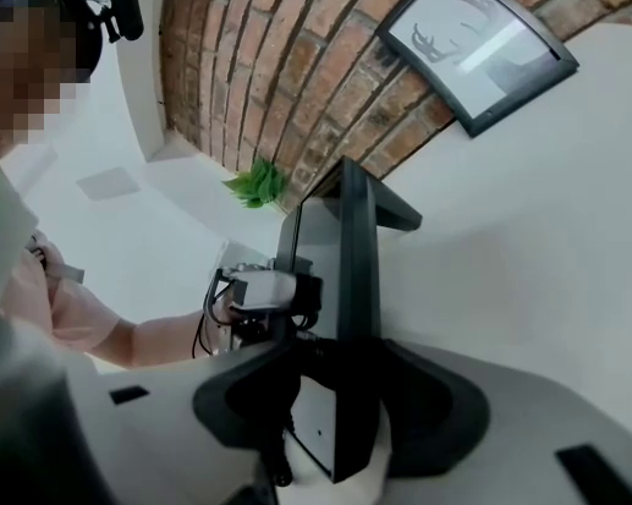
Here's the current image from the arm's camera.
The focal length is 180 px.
Measured in 3D, the distance from the point at x=503, y=308 to the point at x=182, y=199 is 72 centimeters.
The z-distance from the camera to the point at x=429, y=117 is 22 centimeters.
The scene depth at the point at x=450, y=308 is 11 centimeters.
The point at x=246, y=295 and the point at x=274, y=296 are 3 centimeters apart.
A string stretched from the point at x=314, y=177 to the point at x=450, y=308 would measure 42 centimeters.
From where the picture was taken, the point at x=182, y=199 is about 52 centimeters away.
Relative to the camera, the point at x=246, y=295 sits at a depth of 14 centimeters.
